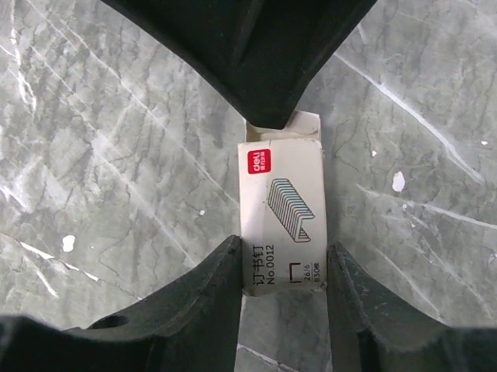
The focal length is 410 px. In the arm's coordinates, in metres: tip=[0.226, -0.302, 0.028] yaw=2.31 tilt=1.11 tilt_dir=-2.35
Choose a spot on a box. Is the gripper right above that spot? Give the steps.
Box: pixel (280, 180)
Going straight down, the gripper lands at: (287, 248)
Offset right in the image ≈ -0.001 m
Offset up in the image ≈ 0.021 m
Image right, in the arm's axes = (cos(yaw), sin(yaw)) = (cos(2.31), sin(2.31)) = (-0.674, 0.739)
Image up, in the arm's axes = (-sin(yaw), cos(yaw)) = (-0.739, -0.674)
Move = offset right * image right + offset up * image up = -0.001 * (-0.674, 0.739) + 0.021 * (-0.739, -0.674) = (-0.015, -0.015) m
Target = tip + move = (0.226, -0.302) + (-0.015, -0.015) = (0.211, -0.317) m
Distance to move = sqrt((-0.015)^2 + (-0.015)^2) = 0.021 m
Lined up (within 0.02 m)? 0.021 >= 0.02, so no
